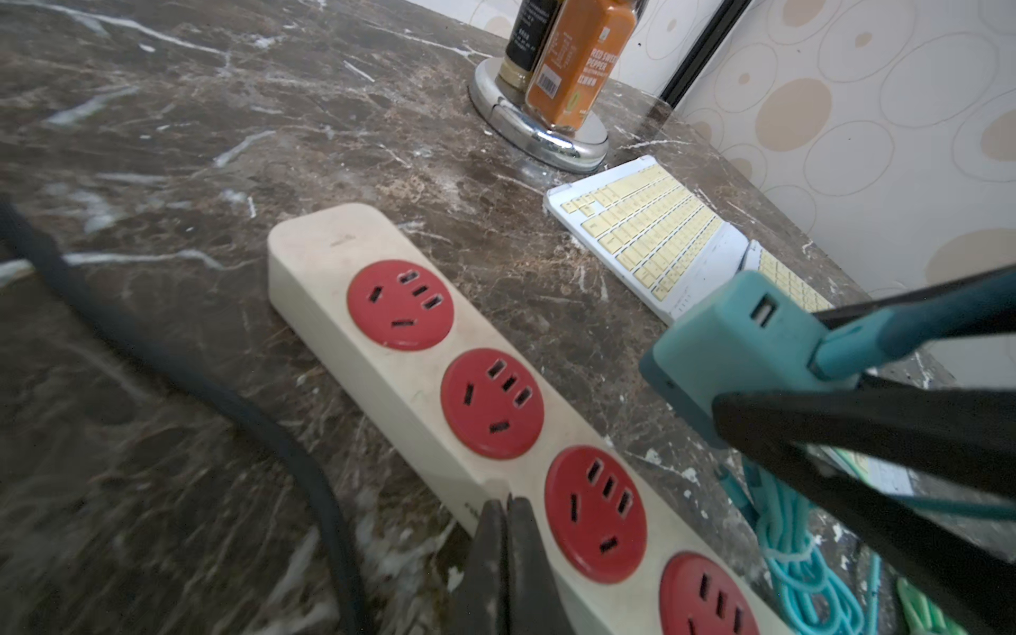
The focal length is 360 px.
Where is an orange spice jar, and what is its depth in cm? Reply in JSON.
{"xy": [594, 27], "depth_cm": 24.6}
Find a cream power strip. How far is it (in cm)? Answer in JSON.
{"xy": [428, 364], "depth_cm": 11.5}
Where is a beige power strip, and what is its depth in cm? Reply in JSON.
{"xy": [323, 245], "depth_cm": 12.4}
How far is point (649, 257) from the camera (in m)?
0.278
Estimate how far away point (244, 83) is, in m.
0.203
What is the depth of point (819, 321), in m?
0.104
